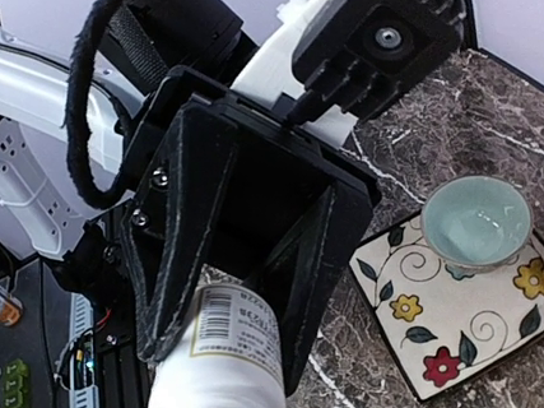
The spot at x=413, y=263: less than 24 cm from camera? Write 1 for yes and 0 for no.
0
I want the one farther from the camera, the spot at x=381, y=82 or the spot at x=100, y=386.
The spot at x=100, y=386
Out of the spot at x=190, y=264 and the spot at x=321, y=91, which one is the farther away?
The spot at x=321, y=91
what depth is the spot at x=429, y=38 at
11.4 cm
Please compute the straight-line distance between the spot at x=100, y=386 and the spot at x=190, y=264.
49.9 cm
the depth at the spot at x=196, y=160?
13.1 cm
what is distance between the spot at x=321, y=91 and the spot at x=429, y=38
3.9 cm
